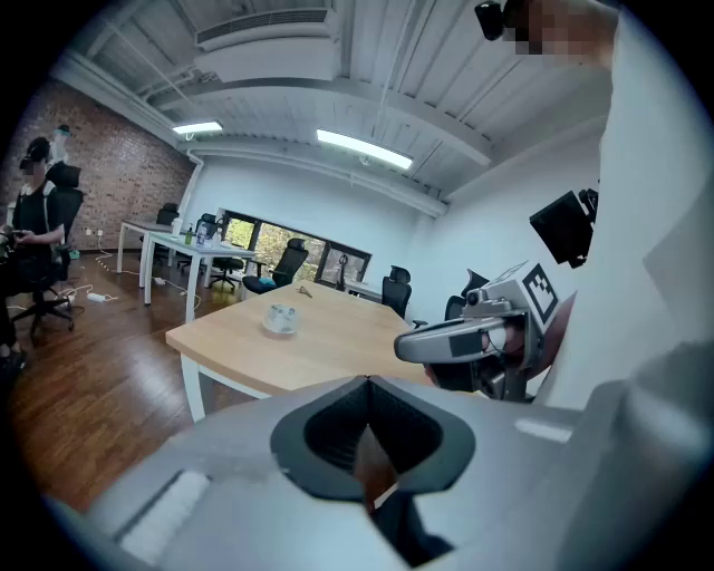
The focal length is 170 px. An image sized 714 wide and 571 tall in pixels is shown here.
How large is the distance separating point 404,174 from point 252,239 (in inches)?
123.75

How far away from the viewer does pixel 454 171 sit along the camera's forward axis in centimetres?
198.6

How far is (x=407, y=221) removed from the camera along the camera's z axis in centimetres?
292.8

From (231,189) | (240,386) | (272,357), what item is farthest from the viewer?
(231,189)

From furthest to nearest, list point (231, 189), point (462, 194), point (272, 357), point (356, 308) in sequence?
point (231, 189) > point (462, 194) > point (356, 308) > point (272, 357)

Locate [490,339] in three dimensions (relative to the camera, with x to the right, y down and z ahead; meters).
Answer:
(0.102, 0.039, 0.112)

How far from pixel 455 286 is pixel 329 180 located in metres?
2.783

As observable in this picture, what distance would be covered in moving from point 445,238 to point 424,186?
4.044 feet

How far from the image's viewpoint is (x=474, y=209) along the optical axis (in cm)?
168.9

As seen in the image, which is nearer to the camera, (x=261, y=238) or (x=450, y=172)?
(x=450, y=172)

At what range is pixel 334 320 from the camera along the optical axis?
686 mm

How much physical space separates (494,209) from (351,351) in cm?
194.7

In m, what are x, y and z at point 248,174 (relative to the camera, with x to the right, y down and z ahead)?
(-2.263, -2.315, 2.606)

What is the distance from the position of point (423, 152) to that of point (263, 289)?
108.64 inches

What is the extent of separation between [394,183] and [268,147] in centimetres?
225.3

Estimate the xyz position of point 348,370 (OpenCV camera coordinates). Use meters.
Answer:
(-0.031, 0.194, 0.379)

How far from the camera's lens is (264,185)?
270.4 centimetres

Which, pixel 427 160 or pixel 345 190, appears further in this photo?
pixel 345 190

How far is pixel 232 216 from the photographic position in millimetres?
2796

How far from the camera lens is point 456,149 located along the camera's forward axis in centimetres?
159.4

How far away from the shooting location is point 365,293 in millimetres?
2360

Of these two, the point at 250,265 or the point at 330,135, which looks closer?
the point at 330,135

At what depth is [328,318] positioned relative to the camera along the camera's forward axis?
2.256ft
